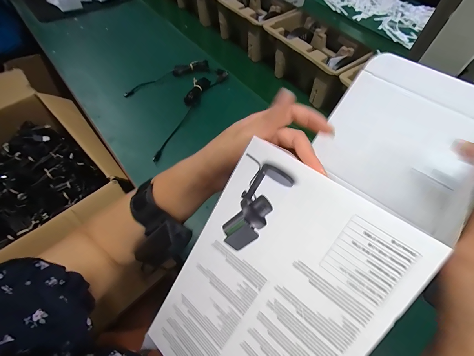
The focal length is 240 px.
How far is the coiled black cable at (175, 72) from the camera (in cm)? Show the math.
Edge pixels: (124, 93), (209, 66)
Actual size ≈ 21.7 cm
Apparent size = √((209 - 124)² + (93 - 66)²) = 89 px
Distance from the camera = focal length × actual size / apparent size = 240 × 21.7 / 89 = 58.5 cm
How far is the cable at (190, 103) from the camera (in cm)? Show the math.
Edge pixels: (226, 71), (152, 160)
Actual size ≈ 25.7 cm
Apparent size = √((226 - 152)² + (160 - 71)²) = 116 px
Distance from the camera = focal length × actual size / apparent size = 240 × 25.7 / 116 = 53.2 cm
